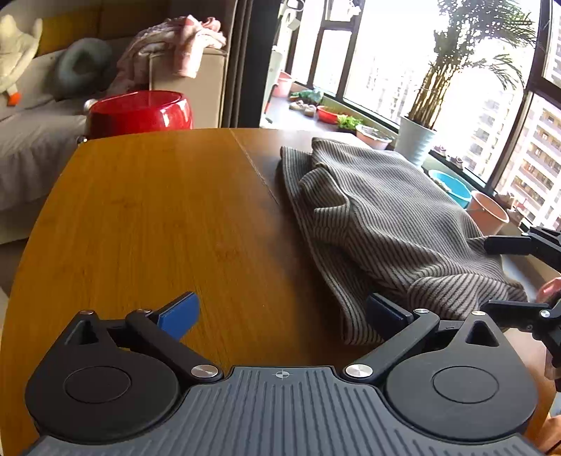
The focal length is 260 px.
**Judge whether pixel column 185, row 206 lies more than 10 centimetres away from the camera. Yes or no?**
Yes

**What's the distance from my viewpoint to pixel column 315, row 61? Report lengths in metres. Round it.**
2.97

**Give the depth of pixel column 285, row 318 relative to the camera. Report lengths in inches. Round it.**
7

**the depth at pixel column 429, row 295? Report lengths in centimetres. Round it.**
15

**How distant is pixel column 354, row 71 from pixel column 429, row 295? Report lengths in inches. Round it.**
121

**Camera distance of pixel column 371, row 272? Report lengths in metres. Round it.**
0.18

